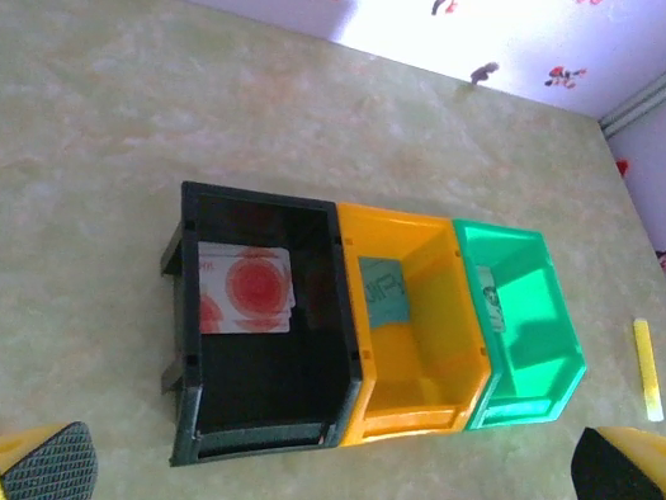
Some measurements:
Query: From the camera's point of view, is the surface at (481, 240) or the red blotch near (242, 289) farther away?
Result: The surface at (481, 240)
